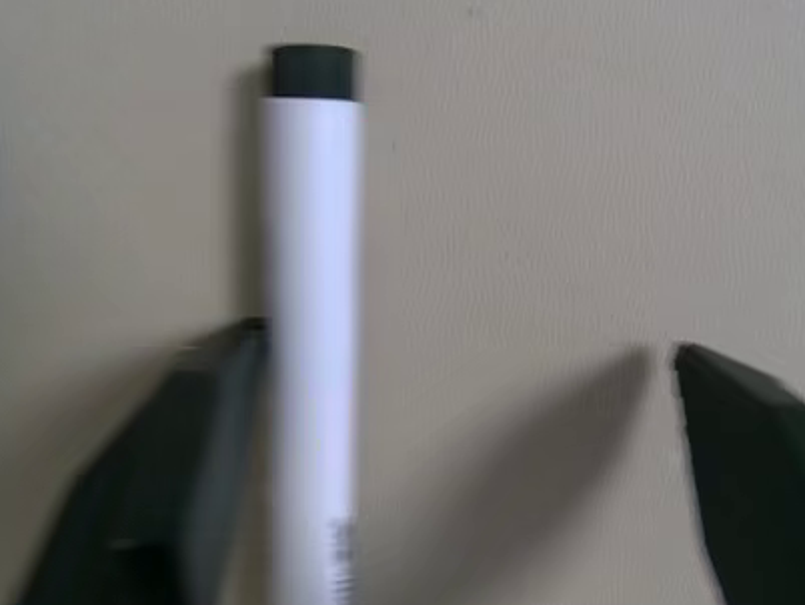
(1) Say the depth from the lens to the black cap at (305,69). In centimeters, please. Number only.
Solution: 11.7
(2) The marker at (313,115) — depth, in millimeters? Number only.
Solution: 119
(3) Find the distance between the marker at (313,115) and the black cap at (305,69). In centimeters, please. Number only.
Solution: 0.7
